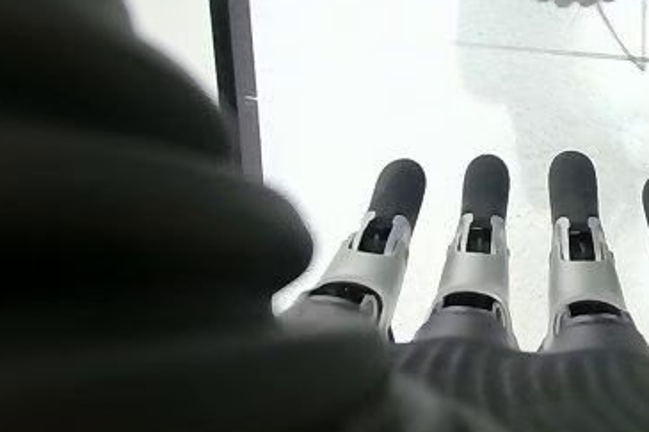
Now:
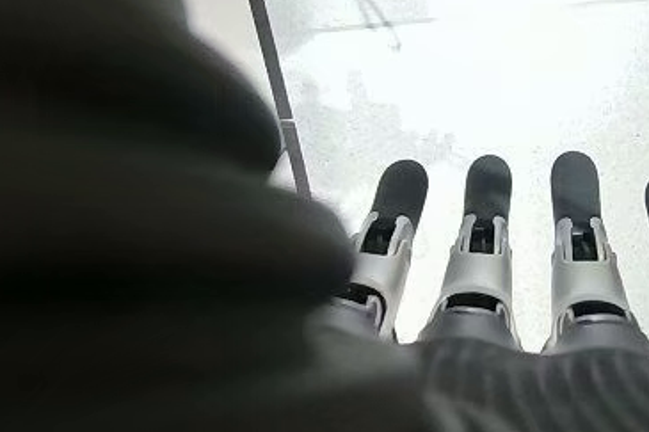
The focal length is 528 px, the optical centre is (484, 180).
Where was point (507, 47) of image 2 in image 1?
[461, 73]
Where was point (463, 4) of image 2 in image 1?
[426, 29]
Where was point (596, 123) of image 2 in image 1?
[536, 158]
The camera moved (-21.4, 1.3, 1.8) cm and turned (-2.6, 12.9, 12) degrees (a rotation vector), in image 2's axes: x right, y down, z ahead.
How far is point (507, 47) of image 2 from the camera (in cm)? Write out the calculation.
Match in image 1: (461, 73)
Lens distortion: small
Corrected for the turn = (461, 73) rotated by (2.6, -12.9, -12) degrees = (313, 63)
Shift in x = 313 − 507 = -194 px
Pixels from centre = 313 − 484 = -171 px
Depth = (focal length × move right − pixels from centre × move ahead) / shift = (528 × (-21.4) − (-171) × 1.8) / (-194) = (-11299.2 − (-307.8)) / (-194) = -10991.4 / (-194) = 56.7 cm
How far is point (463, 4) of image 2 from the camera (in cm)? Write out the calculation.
Match in image 1: (426, 29)
Lens distortion: small
Corrected for the turn = (426, 29) rotated by (2.6, -12.9, -12) degrees = (264, 23)
Shift in x = 264 − 463 = -199 px
Pixels from centre = 264 − 484 = -220 px
Depth = (focal length × move right − pixels from centre × move ahead) / shift = (528 × (-21.4) − (-220) × 1.8) / (-199) = (-11299.2 − (-396)) / (-199) = -10903.2 / (-199) = 54.8 cm
